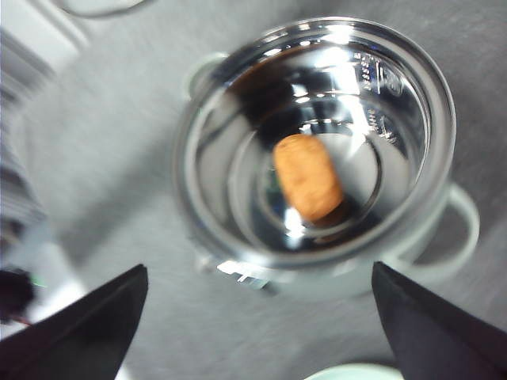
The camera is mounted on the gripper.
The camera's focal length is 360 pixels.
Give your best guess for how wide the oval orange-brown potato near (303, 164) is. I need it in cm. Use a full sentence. For the oval orange-brown potato near (303, 164), the width is 5.0 centimeters.
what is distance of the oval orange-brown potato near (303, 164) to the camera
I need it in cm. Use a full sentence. Looking through the camera, the oval orange-brown potato near (303, 164) is about 32.2 centimeters away.
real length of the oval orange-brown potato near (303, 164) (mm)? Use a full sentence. The span of the oval orange-brown potato near (303, 164) along its longest direction is 85 millimeters.
